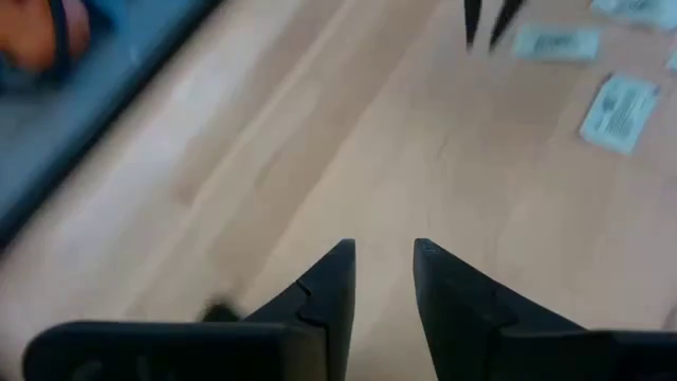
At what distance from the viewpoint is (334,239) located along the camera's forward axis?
260 mm

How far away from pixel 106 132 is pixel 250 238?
0.737 ft

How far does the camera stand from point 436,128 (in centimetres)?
27.8

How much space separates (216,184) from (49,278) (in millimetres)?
173

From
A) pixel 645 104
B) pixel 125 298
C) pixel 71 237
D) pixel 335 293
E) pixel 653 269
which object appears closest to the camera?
pixel 335 293

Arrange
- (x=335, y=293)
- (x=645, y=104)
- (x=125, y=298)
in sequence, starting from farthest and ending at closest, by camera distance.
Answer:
1. (x=125, y=298)
2. (x=645, y=104)
3. (x=335, y=293)

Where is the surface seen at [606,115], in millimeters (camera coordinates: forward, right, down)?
(250, 196, -58)

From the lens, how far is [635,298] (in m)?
0.202

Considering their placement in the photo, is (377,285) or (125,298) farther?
(125,298)

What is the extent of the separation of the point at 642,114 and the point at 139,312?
16.12 inches

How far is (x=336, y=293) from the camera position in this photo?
0.070 meters

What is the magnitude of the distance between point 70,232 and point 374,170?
29.2cm

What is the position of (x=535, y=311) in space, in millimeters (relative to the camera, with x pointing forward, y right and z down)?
(62, 36, 22)

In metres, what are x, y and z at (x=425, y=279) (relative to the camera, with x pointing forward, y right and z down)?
(0.090, 0.022, 0.022)

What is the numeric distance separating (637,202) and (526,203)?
0.067m

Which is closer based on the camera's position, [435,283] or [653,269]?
[435,283]

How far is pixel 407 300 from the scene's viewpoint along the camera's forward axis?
231 millimetres

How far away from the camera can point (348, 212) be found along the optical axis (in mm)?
266

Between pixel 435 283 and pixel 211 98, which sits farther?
pixel 211 98

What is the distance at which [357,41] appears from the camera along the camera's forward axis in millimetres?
338

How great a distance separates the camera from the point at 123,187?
32.8 centimetres

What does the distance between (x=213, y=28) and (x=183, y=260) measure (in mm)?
276

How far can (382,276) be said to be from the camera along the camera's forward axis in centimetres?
24.1
